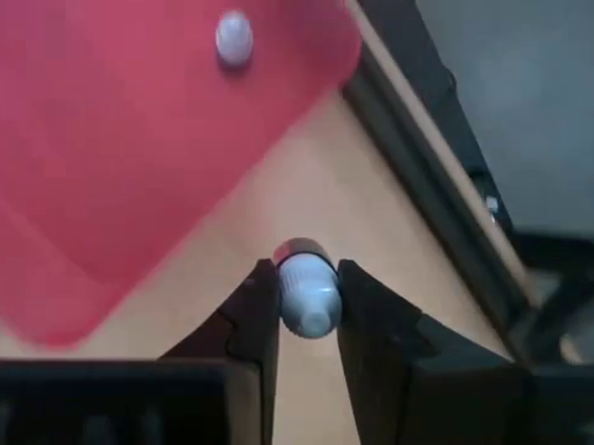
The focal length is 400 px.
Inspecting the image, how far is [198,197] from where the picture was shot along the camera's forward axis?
0.225 meters

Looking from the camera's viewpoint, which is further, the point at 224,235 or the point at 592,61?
the point at 592,61

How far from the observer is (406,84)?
9.07 inches

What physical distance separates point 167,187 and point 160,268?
0.046m

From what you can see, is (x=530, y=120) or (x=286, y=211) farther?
(x=530, y=120)

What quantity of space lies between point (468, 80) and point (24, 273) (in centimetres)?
124.1

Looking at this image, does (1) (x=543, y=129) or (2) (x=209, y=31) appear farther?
(1) (x=543, y=129)

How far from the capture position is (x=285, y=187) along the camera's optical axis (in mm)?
233

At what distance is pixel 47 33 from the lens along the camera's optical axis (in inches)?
8.22

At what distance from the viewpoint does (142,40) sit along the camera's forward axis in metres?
0.219

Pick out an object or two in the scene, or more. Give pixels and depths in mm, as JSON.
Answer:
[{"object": "small white-capped food coloring bottle", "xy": [306, 293], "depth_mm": 92}]

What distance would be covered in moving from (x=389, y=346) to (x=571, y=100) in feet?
4.762

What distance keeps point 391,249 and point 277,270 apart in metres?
0.153

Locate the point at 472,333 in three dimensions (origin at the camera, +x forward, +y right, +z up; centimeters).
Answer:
(25.1, 10.5, -6.7)

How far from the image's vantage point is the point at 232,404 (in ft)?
0.122

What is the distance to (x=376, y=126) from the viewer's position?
23.1 centimetres

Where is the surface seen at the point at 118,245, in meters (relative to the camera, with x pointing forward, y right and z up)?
(0.217, -0.101, -0.013)

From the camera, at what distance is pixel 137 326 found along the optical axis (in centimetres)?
22.0
